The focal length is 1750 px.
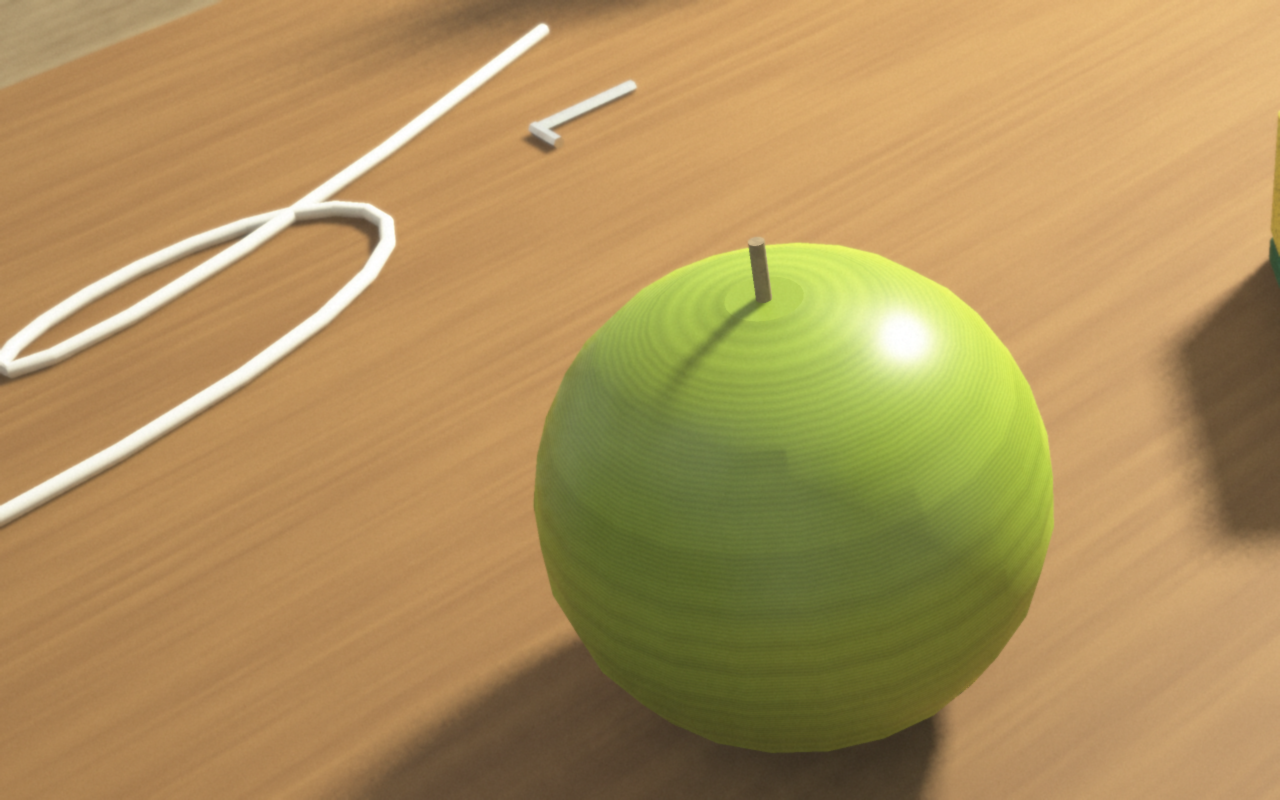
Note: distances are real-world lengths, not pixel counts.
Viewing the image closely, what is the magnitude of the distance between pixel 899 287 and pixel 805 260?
0.051 feet

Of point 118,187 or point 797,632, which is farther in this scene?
point 118,187

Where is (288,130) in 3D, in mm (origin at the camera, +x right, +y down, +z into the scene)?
(-104, -80, 515)

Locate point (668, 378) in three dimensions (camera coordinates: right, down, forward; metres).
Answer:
(0.004, -0.003, 0.258)

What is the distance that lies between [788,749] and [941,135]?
8.85 inches

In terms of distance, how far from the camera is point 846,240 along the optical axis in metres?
0.42

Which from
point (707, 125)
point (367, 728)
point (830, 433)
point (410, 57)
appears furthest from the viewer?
point (410, 57)

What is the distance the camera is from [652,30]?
1.744 ft

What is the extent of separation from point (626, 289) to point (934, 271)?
0.07 m

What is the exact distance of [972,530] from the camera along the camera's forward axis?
252 millimetres

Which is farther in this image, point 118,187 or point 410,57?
point 410,57

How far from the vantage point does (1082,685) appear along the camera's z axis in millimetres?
295

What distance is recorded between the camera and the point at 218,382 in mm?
405

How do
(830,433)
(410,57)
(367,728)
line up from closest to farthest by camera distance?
(830,433) → (367,728) → (410,57)

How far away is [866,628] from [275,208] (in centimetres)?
27.7

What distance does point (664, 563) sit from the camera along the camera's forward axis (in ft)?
0.83

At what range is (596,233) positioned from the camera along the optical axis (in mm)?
440

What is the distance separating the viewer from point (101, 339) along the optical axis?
0.43m

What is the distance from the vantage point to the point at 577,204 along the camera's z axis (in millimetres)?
453

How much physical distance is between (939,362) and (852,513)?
0.092 feet

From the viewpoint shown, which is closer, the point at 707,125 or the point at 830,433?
the point at 830,433

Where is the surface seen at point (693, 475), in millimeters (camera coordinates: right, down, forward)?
(8, 11, 250)

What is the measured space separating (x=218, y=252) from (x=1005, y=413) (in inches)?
10.42
